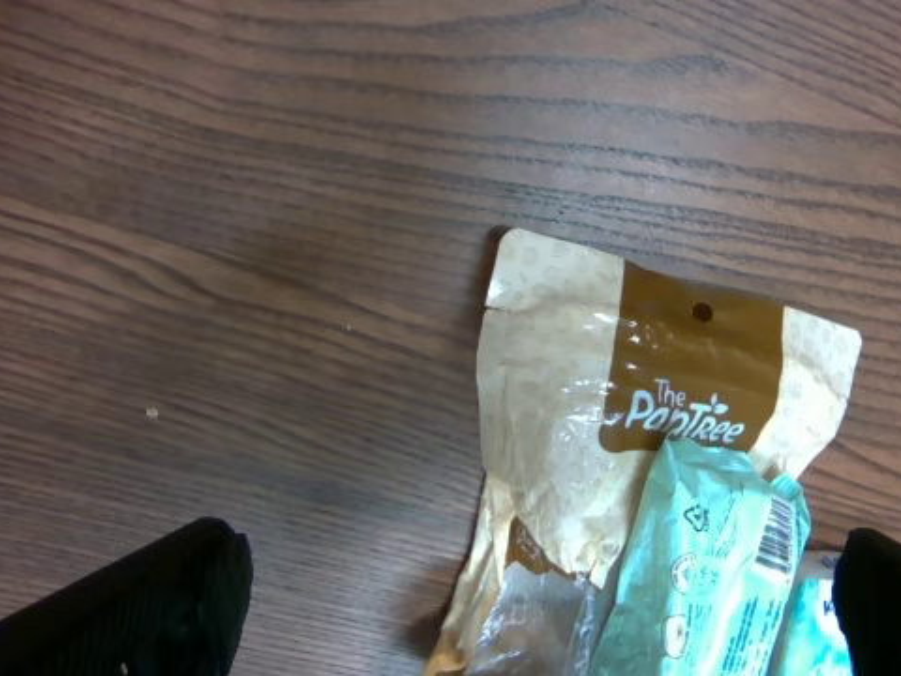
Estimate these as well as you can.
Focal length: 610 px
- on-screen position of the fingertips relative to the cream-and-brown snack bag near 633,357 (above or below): below
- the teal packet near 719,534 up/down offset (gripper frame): 2.9 inches down
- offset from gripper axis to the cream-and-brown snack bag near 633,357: 1.3 inches to the right, 0.8 inches down
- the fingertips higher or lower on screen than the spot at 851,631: higher
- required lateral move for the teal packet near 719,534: right
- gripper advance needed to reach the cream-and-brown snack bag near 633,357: 4.2 inches
